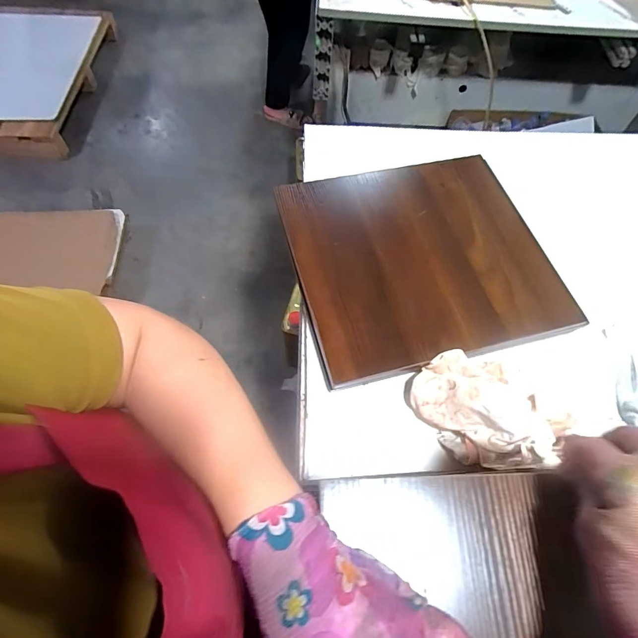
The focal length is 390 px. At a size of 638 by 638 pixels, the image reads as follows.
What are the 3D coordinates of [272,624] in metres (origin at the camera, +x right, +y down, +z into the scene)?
(-0.025, 0.165, 0.212)

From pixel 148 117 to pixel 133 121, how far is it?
93 mm

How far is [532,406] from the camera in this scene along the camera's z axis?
48.1cm

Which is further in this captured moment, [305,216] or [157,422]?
[305,216]

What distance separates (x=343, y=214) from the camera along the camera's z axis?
24.91 inches

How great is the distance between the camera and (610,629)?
7.77 inches

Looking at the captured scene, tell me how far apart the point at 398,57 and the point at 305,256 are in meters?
1.356

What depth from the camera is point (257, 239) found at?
1914 mm

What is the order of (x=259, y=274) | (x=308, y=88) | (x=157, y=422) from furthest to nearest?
(x=308, y=88) → (x=259, y=274) → (x=157, y=422)

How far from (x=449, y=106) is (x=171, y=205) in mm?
1410

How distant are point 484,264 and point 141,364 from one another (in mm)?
506

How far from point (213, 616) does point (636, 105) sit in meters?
2.181

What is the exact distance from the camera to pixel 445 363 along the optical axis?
1.688ft

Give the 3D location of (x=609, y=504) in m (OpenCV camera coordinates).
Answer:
(0.163, 0.104, 0.220)

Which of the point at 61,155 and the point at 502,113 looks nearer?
the point at 502,113

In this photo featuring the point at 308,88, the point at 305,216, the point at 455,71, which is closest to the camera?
the point at 305,216

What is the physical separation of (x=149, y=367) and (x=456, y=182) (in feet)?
1.927

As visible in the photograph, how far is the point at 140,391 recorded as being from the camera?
0.276 meters

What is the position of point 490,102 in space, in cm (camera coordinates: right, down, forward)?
(70.4, -88.8, 161.8)

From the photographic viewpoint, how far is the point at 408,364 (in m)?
0.509

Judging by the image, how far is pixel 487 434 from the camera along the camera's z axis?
468mm

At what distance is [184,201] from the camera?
206.2 centimetres

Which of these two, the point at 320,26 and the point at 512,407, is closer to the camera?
the point at 512,407
